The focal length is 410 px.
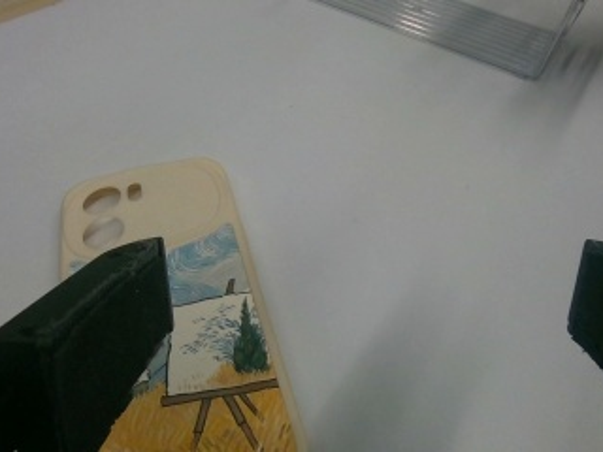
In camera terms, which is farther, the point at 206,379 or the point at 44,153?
the point at 44,153

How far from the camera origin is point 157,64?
312 mm

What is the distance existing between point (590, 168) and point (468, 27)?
0.182m

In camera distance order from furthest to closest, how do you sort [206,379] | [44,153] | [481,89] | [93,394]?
[481,89], [44,153], [206,379], [93,394]

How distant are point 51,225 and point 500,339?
230 mm

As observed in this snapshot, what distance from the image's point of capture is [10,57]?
31.3cm

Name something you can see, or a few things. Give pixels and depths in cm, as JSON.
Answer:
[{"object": "case", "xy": [193, 274], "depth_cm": 19.2}]

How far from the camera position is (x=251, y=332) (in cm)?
17.4

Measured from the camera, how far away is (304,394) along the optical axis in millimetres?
169

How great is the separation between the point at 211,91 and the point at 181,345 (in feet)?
0.621

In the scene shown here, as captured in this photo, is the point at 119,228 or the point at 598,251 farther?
the point at 119,228

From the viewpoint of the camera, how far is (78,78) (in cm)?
30.0

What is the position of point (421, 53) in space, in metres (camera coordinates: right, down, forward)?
(0.099, -0.142, 0.329)

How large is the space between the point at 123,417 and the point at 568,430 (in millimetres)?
175

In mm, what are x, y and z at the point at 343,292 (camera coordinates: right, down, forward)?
(21, 32, 197)

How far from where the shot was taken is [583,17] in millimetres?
375

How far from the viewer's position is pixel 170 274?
0.630ft

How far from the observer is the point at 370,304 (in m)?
0.193
